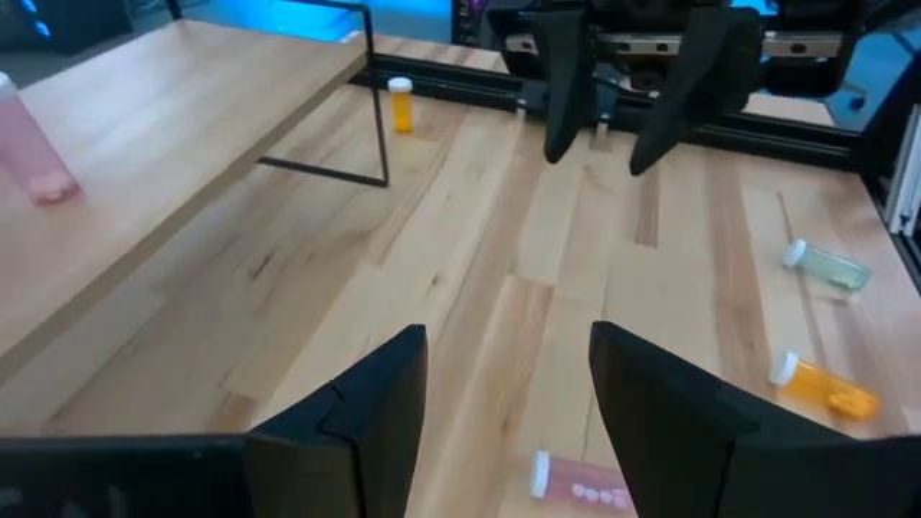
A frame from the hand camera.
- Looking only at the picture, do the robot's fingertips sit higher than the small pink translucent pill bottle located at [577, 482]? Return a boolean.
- True.
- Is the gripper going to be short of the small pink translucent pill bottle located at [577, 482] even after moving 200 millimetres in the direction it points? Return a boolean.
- False
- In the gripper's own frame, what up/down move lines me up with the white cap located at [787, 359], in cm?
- The up/down offset of the white cap located at [787, 359] from the tool axis, in the tool frame, is 13 centimetres down.
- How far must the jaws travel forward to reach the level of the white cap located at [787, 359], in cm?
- Around 20 centimetres forward.
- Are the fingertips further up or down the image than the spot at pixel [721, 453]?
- The fingertips are further up in the image.
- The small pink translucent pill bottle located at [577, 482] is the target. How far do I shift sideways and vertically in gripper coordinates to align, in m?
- Move the gripper 0.06 metres right and 0.18 metres down.
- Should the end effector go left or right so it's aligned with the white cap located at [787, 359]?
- The answer is right.
